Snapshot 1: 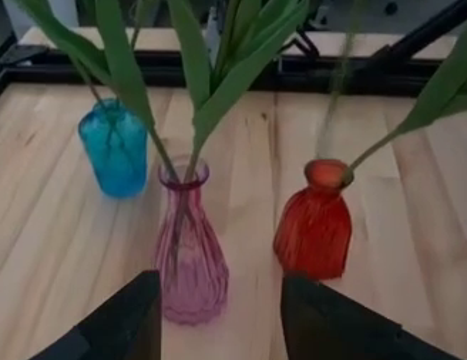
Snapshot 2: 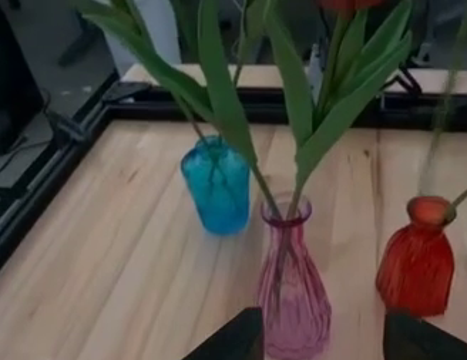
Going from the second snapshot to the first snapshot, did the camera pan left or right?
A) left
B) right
B) right
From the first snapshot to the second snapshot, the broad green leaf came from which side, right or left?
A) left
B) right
A) left
